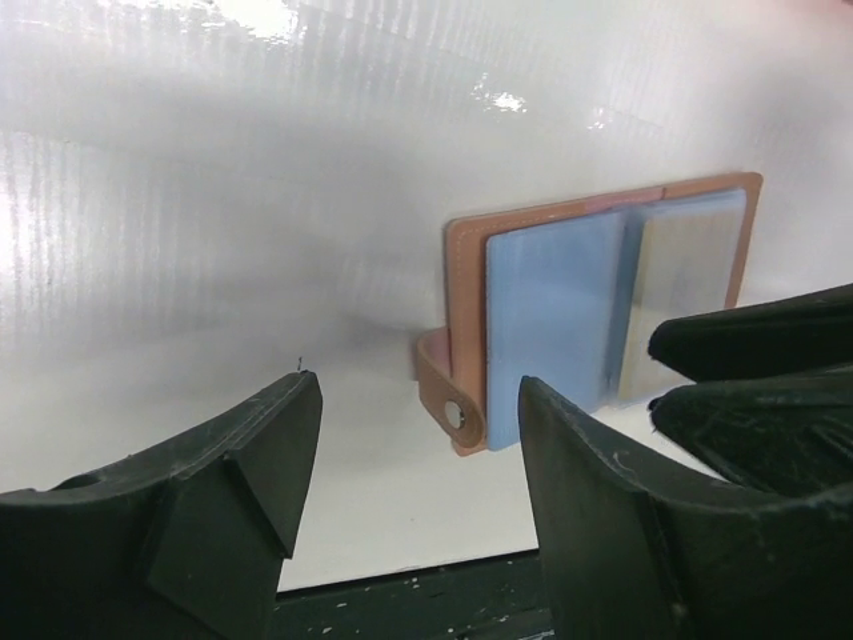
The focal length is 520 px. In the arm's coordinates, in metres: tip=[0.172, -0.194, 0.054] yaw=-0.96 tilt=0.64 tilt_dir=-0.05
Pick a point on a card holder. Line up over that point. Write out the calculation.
Card holder: pixel (448, 352)
Going straight down, the gripper lands at: (367, 324)
Offset right in the picture: about 0.032 m
Offset up in the picture: about -0.017 m
Picture right, in the arm's axes = (cos(yaw), sin(yaw)) = (cos(-0.96), sin(-0.96)) = (0.574, -0.819)
Picture up, in the arm's axes = (-sin(yaw), cos(yaw)) = (0.819, 0.574)
Move = offset right * picture right + offset up * picture up = 0.032 * (0.574, -0.819) + (-0.017) * (0.819, 0.574) = (0.004, -0.036) m
New position = tip + move = (0.172, -0.194) + (0.004, -0.036) = (0.176, -0.230) m
Distance to move = sqrt(0.004^2 + (-0.036)^2) = 0.036 m
Lined up before the move (within 0.02 m)? 0.036 >= 0.02, so no
